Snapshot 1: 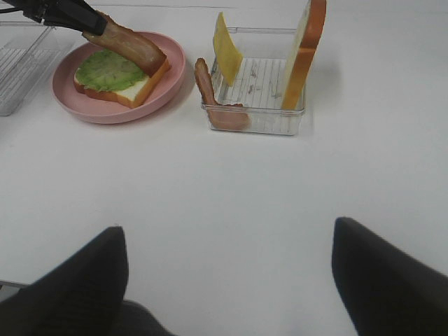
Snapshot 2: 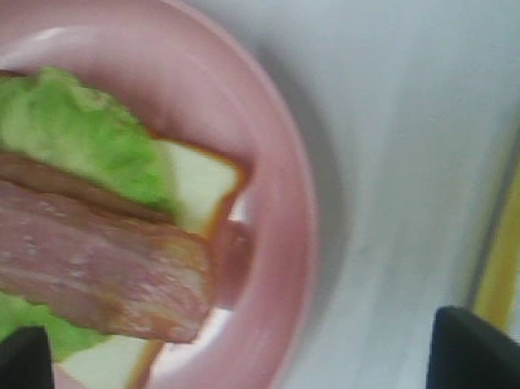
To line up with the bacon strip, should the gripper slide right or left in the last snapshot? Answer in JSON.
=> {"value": "left"}
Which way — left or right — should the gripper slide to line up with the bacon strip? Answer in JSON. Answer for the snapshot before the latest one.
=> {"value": "left"}
